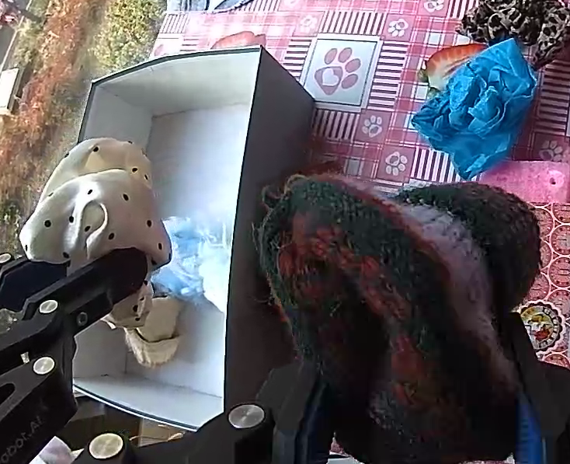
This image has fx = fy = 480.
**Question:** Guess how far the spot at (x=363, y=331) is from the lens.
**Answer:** Its depth is about 8.9 centimetres.

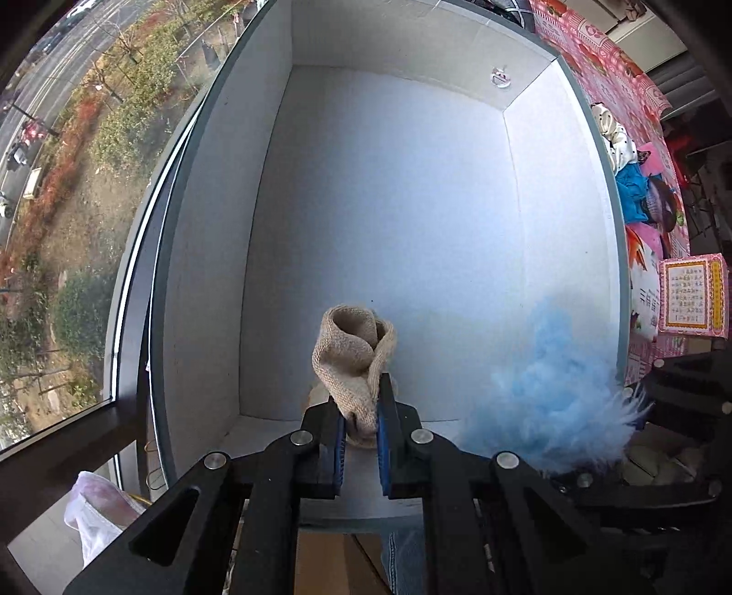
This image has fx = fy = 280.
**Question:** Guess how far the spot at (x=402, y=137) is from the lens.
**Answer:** Its depth is about 17.6 centimetres.

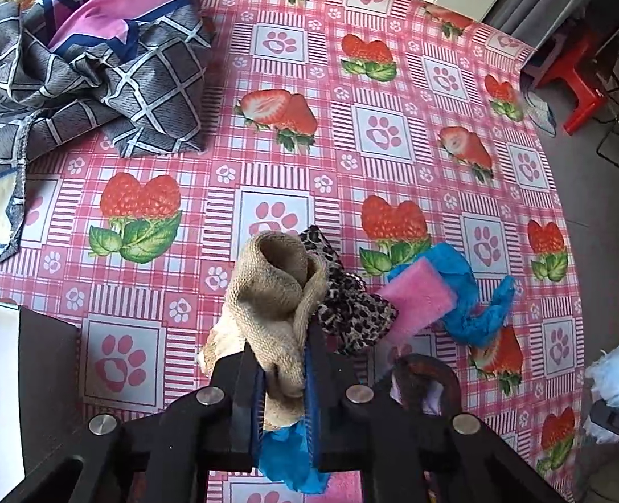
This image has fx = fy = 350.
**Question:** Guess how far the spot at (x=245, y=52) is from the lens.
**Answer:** Its depth is about 36.5 centimetres.

